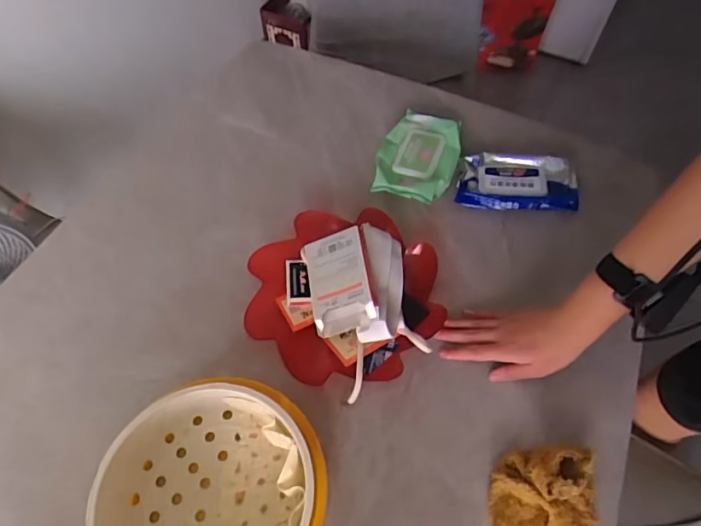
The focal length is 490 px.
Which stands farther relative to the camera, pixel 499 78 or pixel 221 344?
pixel 499 78

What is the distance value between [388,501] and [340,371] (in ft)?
0.472

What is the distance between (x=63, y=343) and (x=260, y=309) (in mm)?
241

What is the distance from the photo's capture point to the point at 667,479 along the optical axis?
78.2cm

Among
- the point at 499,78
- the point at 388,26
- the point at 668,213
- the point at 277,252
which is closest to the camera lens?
the point at 668,213

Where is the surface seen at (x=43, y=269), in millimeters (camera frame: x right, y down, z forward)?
(-412, 9, 655)

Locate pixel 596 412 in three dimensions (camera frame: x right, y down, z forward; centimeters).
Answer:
(28.8, 17.6, 57.3)

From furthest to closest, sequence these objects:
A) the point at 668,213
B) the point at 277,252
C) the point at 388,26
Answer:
1. the point at 388,26
2. the point at 277,252
3. the point at 668,213

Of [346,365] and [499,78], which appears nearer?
[346,365]

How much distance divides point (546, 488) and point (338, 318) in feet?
0.905

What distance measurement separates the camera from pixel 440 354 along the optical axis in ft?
1.950

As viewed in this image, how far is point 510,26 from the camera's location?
5.118 feet

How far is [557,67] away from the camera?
1741mm

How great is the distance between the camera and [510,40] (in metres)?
1.593

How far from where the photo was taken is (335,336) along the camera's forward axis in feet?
1.890

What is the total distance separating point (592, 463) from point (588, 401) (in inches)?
3.24

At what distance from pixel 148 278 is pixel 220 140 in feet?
0.828

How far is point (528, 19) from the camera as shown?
1.558 m

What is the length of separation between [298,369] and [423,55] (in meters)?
0.953

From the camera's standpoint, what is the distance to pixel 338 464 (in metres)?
0.534

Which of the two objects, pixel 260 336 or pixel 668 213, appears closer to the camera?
pixel 668 213

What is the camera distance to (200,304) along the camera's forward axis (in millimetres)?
638

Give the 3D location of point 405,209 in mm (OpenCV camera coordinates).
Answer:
(81, -78, 712)
